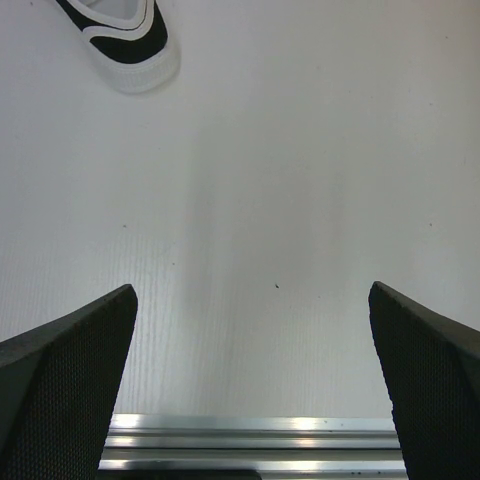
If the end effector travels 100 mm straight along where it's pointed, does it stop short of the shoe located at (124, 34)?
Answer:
yes
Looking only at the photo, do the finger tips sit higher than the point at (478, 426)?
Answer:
yes
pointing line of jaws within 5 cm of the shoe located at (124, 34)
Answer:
no
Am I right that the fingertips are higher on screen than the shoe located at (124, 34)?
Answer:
no
